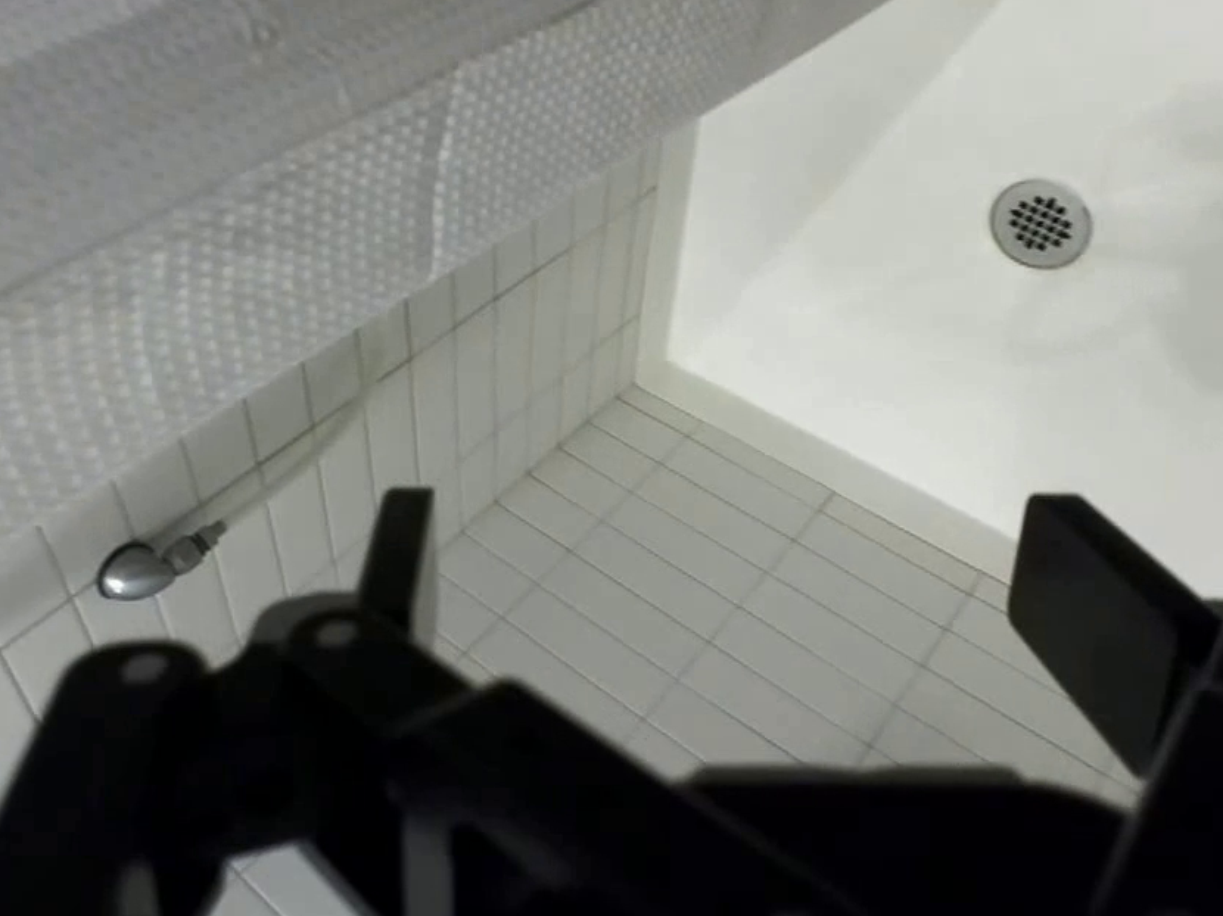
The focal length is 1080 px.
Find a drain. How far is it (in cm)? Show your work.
Location: (1036, 218)
Opposite edges: (1041, 180), (1041, 268)
Span in pixels = 268 - 180 = 88 px
Physical span ~ 10.9 cm
Distance = focal length * physical span / span in pixels = 1080 * 10.9 / 88 = 133.8 cm
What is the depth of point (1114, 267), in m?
1.26
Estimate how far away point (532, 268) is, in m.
1.40
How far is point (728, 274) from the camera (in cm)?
165.3
